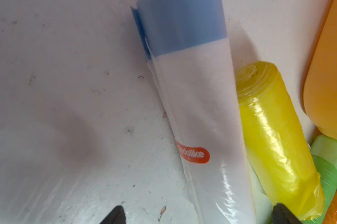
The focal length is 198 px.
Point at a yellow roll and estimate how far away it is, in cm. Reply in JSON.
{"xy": [274, 133], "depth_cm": 13.7}
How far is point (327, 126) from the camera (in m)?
0.210
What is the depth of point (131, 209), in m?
0.129
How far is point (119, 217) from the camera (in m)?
0.090
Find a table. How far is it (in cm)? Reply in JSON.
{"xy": [5, 54], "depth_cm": 8.7}
